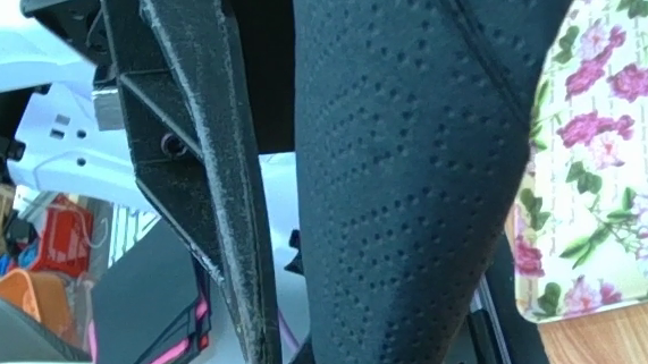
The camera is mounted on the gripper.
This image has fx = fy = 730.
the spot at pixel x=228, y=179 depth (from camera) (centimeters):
12.9
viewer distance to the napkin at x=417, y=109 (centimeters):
6.7
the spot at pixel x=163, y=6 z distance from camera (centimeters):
12.5
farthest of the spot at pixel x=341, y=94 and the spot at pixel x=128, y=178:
spot at pixel x=128, y=178
